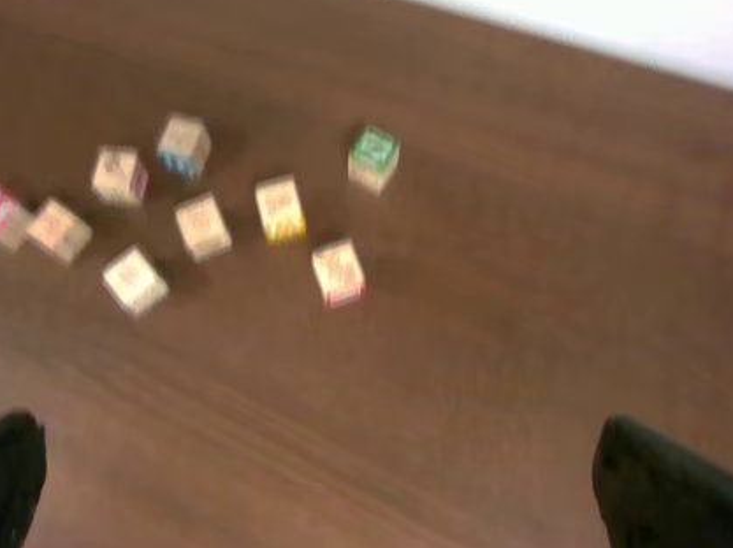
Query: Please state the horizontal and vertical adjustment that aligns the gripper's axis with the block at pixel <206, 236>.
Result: left by 8.2 cm / down by 10.2 cm
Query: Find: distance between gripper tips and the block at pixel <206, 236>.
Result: 33.0 cm
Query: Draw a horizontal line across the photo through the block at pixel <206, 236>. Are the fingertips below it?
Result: yes
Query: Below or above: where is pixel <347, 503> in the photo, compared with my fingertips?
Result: below
